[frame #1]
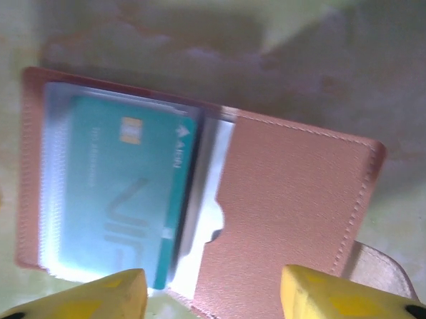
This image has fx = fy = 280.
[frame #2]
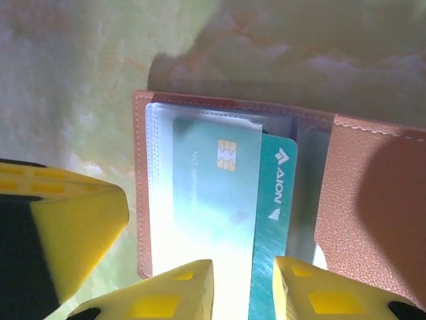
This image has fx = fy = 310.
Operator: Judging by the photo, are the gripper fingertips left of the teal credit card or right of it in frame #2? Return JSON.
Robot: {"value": "left"}
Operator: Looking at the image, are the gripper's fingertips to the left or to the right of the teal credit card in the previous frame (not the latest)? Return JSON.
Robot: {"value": "right"}
